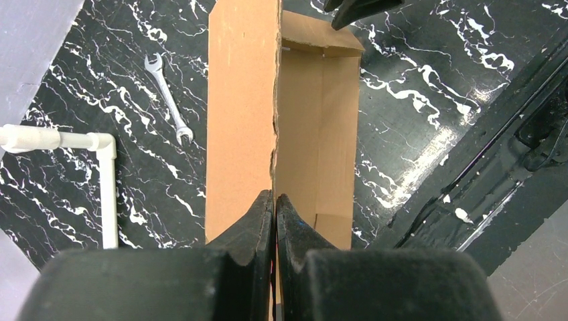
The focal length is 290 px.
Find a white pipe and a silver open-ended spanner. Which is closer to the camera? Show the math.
White pipe: at (22, 138), depth ≈ 40.1 cm
Silver open-ended spanner: at (155, 68), depth ≈ 53.1 cm
Comparison: 40.1 < 53.1
Answer: white pipe
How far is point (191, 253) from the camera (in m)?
0.03
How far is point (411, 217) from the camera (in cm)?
44.8
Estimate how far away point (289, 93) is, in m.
0.41
